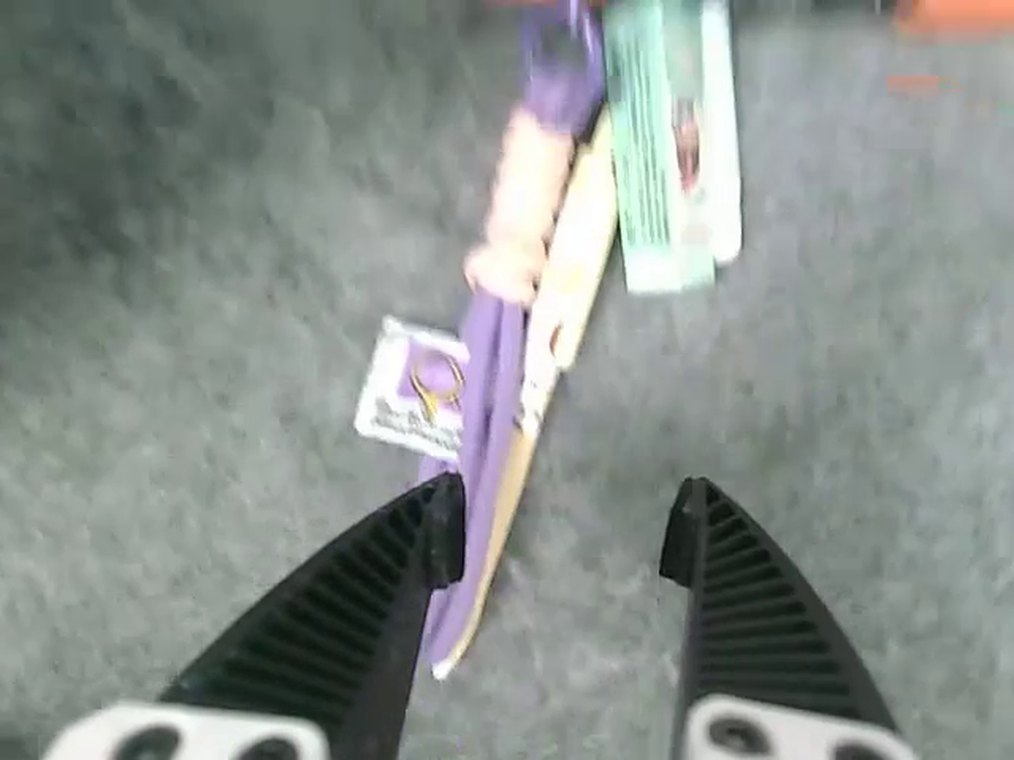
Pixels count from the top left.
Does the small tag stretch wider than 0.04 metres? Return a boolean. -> false
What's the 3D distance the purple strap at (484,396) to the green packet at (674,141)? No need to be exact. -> 0.07 metres
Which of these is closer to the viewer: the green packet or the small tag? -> the green packet
